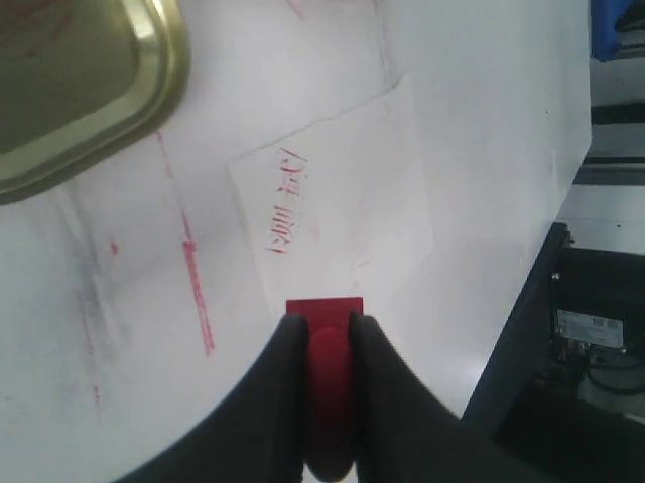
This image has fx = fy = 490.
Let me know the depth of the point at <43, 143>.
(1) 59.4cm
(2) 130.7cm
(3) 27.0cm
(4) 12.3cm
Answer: 4
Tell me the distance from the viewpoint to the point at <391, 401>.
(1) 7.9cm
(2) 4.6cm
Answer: 1
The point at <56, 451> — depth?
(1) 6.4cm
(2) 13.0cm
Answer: 2
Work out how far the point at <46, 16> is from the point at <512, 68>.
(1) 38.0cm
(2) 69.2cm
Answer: 1
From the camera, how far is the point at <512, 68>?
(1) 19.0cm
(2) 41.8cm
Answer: 2
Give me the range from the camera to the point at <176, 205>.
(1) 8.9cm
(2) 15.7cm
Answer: 2
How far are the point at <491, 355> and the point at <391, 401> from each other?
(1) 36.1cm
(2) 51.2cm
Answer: 1
